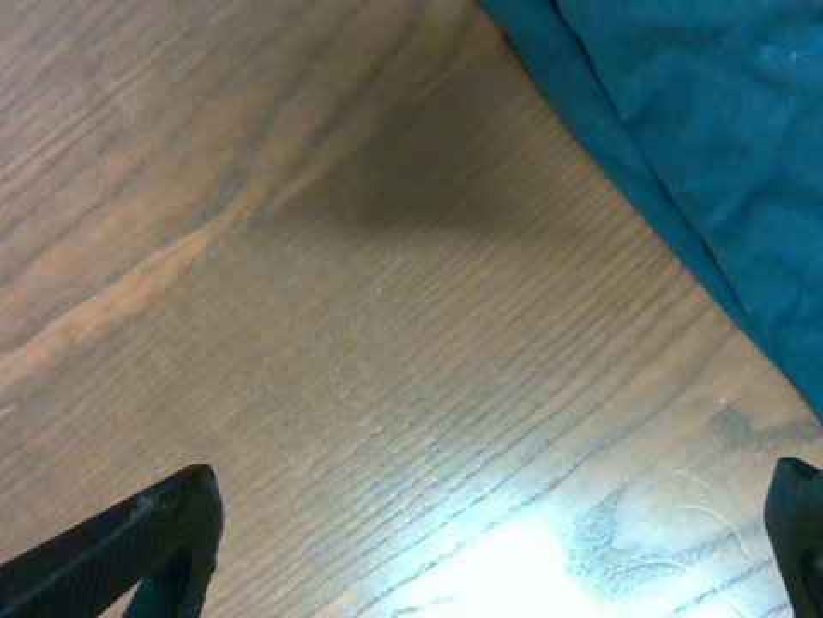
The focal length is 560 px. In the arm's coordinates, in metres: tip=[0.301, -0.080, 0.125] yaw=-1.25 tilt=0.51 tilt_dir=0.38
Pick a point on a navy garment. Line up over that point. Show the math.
Navy garment: pixel (811, 129)
Spot straight below the gripper: (499, 417)
Gap right in the picture: about 0.128 m
Gap up in the picture: about 0.120 m
Picture right, in the arm's axes = (cos(yaw), sin(yaw)) = (cos(-1.25), sin(-1.25)) = (0.315, -0.949)
Picture up, in the arm's axes = (-sin(yaw), cos(yaw)) = (0.949, 0.315)
Move = gap right * picture right + gap up * picture up = 0.128 * (0.315, -0.949) + 0.120 * (0.949, 0.315) = (0.154, -0.084) m
Goal = tip + move = (0.301, -0.080) + (0.154, -0.084) = (0.455, -0.164) m
Distance to move = sqrt(0.154^2 + (-0.084)^2) = 0.175 m
Lined up before moving (within 0.02 m)? 0.175 >= 0.02, so no
